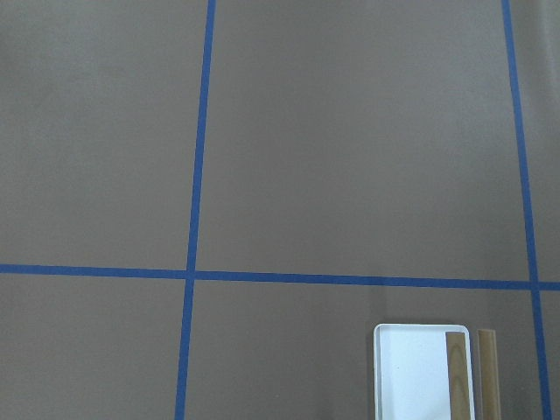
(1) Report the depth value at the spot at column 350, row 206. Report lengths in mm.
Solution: 489
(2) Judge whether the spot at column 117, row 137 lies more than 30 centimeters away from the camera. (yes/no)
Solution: yes
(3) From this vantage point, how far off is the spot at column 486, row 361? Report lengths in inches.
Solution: 13.9
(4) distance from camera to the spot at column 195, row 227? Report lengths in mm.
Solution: 479
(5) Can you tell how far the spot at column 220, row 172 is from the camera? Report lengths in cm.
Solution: 49.4
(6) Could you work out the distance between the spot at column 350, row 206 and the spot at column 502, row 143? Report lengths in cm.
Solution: 21.1
